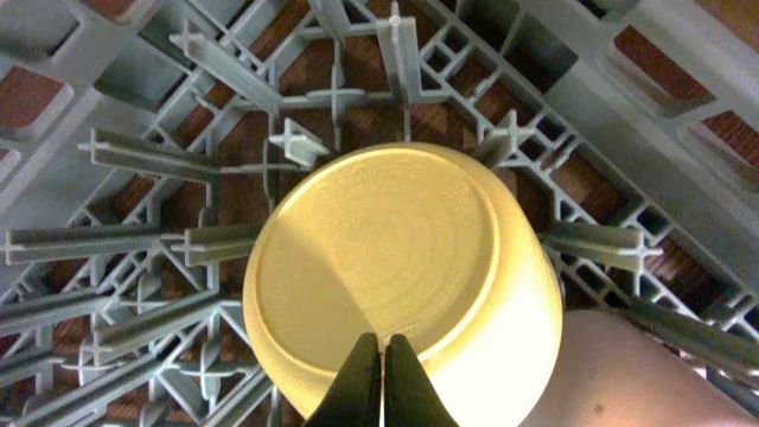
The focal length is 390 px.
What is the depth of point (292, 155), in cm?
13.3
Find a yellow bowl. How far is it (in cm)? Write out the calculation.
Location: (399, 253)
Opposite edges: (245, 273), (558, 290)
Size in the image = sqrt((558 - 245)^2 + (290 - 273)^2) = 313 px
Actual size: about 10.2 cm
Depth = focal length * actual size / size in the image = 390 * 10.2 / 313 = 12.7 cm
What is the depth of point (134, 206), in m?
0.229
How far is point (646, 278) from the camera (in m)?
0.187
